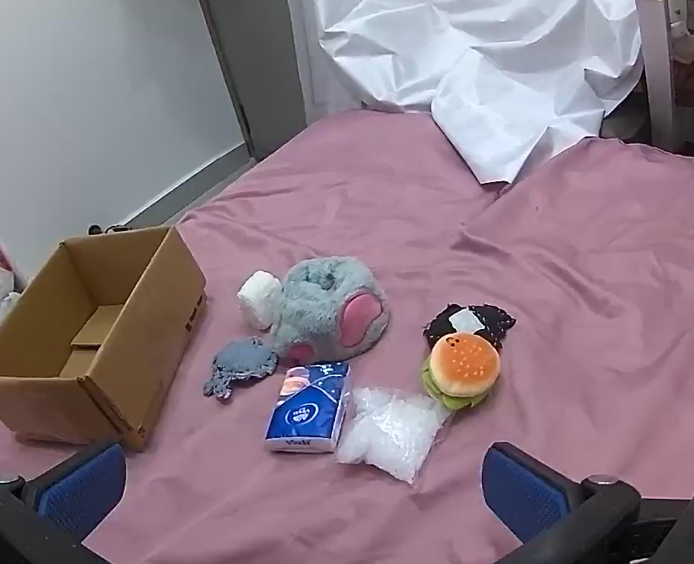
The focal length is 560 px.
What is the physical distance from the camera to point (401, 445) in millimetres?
348

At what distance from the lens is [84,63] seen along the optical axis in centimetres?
138.3

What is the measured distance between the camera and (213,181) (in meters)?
1.84

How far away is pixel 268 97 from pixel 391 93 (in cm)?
101.7

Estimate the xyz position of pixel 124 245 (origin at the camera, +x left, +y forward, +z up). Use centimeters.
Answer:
(22.2, 53.1, 3.9)

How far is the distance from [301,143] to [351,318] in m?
0.45

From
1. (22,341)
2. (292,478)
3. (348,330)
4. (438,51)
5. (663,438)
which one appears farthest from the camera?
(438,51)

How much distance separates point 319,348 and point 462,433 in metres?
0.14

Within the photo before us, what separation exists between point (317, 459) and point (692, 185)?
1.584 feet

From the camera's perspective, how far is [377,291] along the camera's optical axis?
45.4 cm

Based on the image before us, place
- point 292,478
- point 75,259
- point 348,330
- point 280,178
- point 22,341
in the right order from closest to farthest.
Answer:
1. point 292,478
2. point 348,330
3. point 22,341
4. point 75,259
5. point 280,178

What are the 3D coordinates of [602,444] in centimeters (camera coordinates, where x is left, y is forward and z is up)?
(-16.3, 31.5, -9.9)

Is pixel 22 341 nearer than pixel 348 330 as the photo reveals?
No

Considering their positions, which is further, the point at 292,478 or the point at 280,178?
the point at 280,178

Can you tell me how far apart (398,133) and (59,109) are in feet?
3.60

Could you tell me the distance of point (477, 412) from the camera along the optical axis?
14.53 inches

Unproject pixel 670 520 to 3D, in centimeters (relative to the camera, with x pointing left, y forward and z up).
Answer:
(-5.5, 7.5, -3.8)

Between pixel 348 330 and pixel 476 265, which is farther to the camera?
pixel 476 265

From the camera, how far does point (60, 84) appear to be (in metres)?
1.34

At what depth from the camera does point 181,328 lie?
49.6cm

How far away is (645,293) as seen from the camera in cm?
41.8

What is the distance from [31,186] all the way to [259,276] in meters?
1.20

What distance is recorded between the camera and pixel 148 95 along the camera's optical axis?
1578 mm
